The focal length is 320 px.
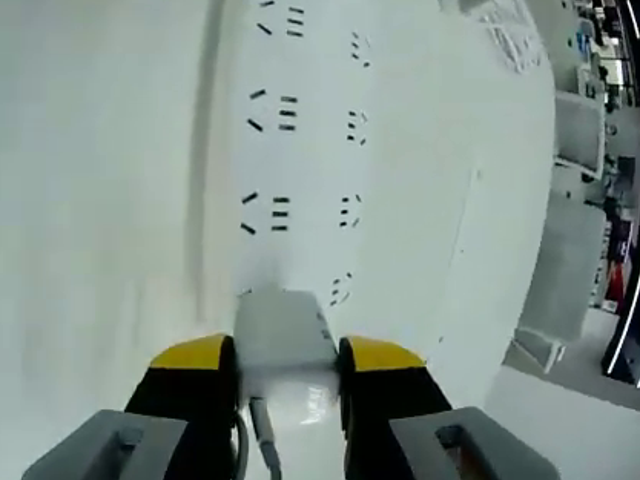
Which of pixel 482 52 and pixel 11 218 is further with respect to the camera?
pixel 482 52

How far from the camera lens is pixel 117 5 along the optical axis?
95 millimetres

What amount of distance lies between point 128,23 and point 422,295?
1.039 feet

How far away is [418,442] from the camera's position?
0.190 ft

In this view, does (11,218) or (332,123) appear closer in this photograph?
(11,218)

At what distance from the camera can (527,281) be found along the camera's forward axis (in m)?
0.718

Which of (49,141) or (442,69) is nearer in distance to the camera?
(49,141)

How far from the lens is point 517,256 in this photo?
56.8 cm

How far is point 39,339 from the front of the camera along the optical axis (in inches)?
4.26

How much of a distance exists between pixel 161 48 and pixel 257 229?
3.80 inches

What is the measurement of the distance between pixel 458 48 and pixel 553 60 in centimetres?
228.5

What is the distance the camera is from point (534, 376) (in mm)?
1826

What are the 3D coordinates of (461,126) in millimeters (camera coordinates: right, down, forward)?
(146, -110, 294)

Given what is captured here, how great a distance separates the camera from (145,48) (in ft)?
0.364

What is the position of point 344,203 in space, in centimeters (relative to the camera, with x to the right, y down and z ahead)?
(1.3, -1.9, 17.3)

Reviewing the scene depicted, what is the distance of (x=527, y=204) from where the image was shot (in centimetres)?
54.7

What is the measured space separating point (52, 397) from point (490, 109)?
0.489 m
